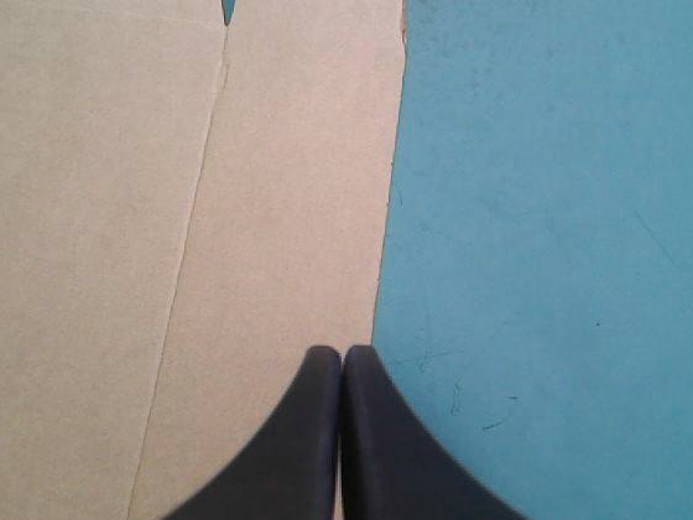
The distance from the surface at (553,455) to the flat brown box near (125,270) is 219mm.
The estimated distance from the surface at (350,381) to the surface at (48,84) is 304mm.
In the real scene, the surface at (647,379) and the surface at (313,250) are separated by 165mm, point to point.
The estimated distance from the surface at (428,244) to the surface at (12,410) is 213mm.
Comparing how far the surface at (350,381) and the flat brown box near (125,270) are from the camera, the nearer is the surface at (350,381).
